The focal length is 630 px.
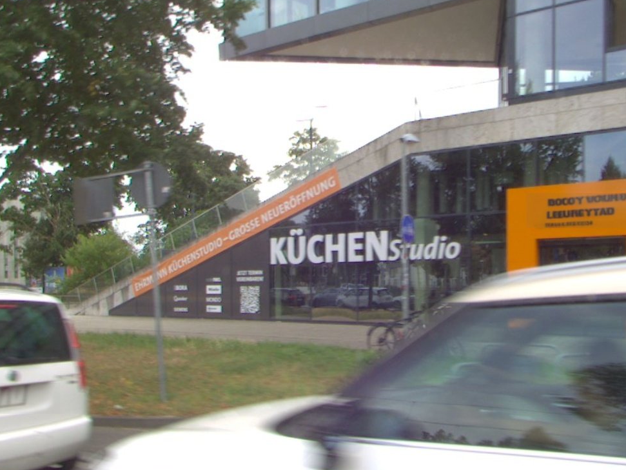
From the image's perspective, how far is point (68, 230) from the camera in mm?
66762

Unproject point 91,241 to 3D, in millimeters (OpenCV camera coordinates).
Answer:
(-20104, 692, 58724)

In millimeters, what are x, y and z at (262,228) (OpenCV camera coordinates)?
(-1896, -193, 24161)

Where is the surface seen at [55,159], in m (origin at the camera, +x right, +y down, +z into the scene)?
(-4.96, -1.37, 12.62)

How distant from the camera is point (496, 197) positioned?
28.9 meters

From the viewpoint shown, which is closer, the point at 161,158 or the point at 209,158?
the point at 161,158

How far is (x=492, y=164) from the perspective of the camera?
3040cm

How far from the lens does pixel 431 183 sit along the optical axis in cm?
3128

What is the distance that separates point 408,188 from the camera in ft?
113

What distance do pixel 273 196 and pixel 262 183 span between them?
50.2 meters

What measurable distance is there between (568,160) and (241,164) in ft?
75.4

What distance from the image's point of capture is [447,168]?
29190mm

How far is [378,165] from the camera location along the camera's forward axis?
21.1 m

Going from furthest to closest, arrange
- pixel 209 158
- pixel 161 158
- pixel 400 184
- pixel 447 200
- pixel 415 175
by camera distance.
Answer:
pixel 400 184, pixel 415 175, pixel 447 200, pixel 209 158, pixel 161 158

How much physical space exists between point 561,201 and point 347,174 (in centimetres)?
737

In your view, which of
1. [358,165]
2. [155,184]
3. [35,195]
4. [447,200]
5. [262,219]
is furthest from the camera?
[35,195]

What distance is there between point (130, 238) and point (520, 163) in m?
44.0

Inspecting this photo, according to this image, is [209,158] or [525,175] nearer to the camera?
[209,158]

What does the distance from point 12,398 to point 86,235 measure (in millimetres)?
70059

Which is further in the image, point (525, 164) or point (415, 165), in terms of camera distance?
point (415, 165)

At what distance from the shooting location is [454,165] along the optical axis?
94.0 ft

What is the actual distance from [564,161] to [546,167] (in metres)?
2.25

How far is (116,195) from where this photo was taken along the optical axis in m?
8.50
